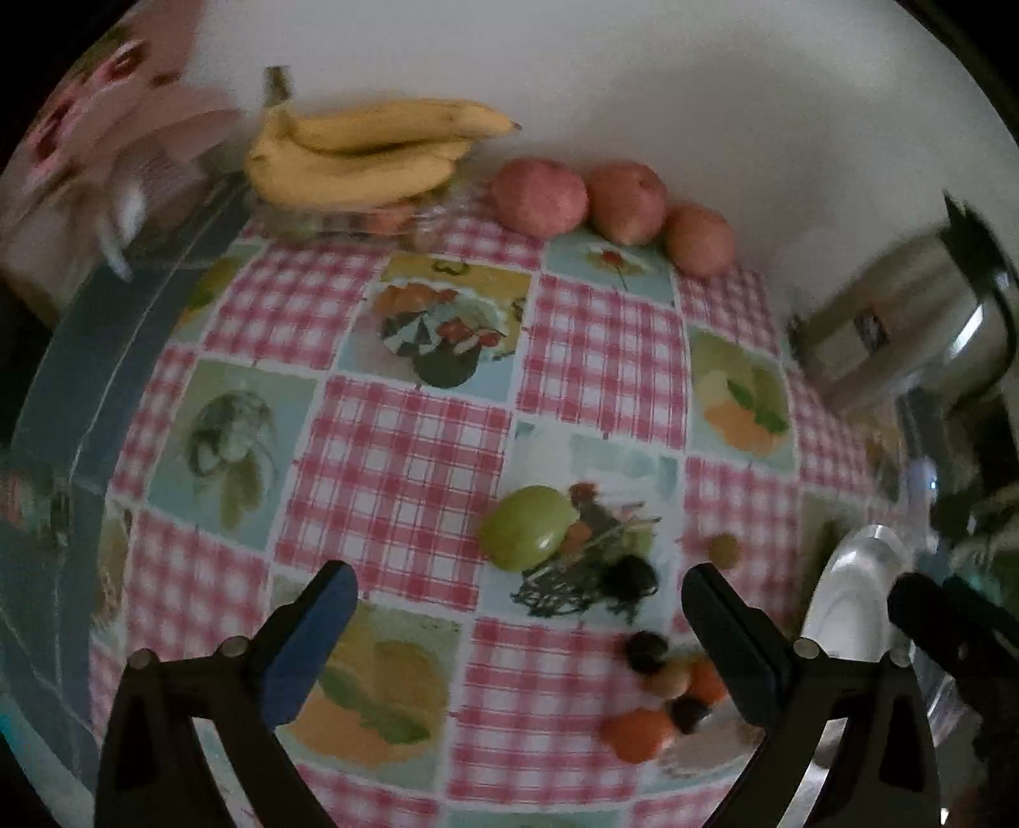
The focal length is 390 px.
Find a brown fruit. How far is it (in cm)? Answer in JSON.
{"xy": [698, 237], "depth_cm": 28.0}
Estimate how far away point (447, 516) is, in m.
0.217
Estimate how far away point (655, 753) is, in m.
0.160
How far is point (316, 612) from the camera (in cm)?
7.9
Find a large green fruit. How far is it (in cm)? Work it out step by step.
Pixel: (528, 524)
Opposite edges: (492, 562), (561, 493)
Apparent size = √((561 - 492)² + (562 - 493)²) = 98 px
Actual size ≈ 5.0 cm
Depth = focal length · actual size / apparent size = 390 · 5.0 / 98 = 19.9 cm
